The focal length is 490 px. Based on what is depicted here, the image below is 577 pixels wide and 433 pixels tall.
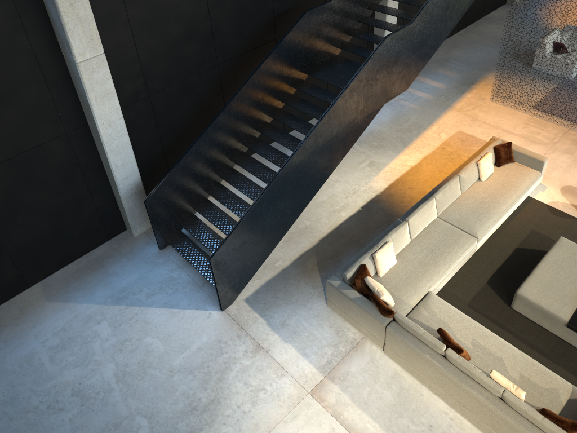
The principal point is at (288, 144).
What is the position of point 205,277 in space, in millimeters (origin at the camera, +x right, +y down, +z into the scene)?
(-1273, 2049, 7628)

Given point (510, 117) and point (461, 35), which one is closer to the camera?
point (510, 117)

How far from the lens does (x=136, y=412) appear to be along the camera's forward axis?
6.17 m

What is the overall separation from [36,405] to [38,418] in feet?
0.61

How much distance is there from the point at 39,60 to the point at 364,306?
5.42m

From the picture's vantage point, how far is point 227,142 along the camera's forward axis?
8452mm

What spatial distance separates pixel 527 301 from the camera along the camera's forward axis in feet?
21.9

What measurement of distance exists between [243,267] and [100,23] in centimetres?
406

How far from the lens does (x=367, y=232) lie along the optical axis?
8.37 meters

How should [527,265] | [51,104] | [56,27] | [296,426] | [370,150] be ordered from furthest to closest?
[370,150], [527,265], [51,104], [56,27], [296,426]

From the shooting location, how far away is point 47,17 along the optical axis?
6.49m

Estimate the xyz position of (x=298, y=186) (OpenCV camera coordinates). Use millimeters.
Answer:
(147, 637, 7389)

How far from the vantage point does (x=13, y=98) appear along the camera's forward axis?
6603 mm

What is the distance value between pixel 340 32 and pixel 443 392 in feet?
20.5

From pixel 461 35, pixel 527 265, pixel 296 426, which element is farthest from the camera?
pixel 461 35

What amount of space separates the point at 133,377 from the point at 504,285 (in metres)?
5.40

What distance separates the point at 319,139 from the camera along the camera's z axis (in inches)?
287

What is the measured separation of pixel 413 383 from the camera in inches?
245

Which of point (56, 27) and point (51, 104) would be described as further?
point (51, 104)

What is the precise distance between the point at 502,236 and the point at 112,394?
6.25 metres

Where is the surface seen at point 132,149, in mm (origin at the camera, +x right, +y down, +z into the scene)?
(-2473, 77, 7821)

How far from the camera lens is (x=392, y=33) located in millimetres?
7603

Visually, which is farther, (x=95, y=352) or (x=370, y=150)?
(x=370, y=150)
